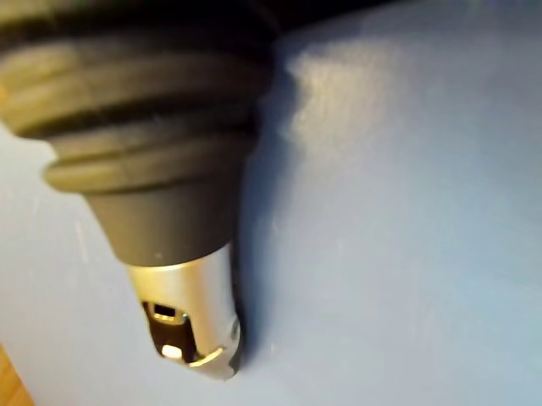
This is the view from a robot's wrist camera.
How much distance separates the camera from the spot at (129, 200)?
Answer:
0.074 metres.
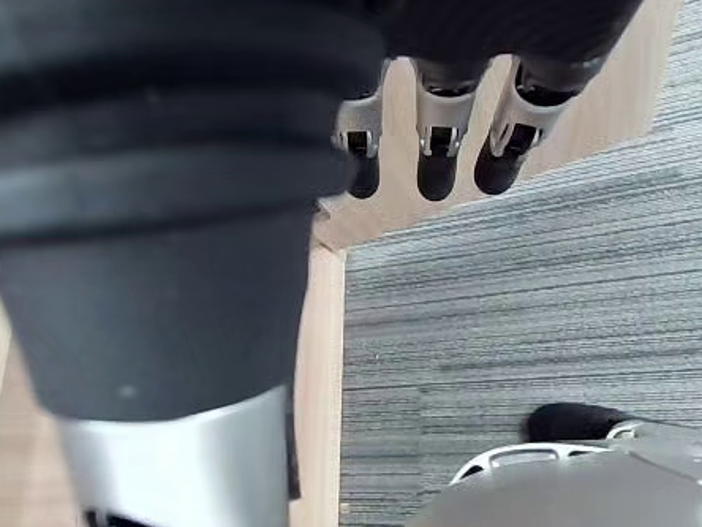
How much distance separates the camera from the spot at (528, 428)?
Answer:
0.566 metres.
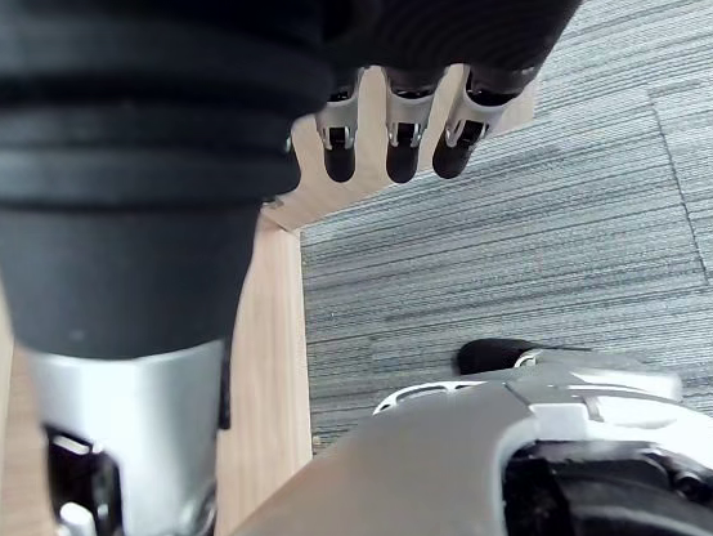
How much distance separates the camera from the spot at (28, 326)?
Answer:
0.063 metres.
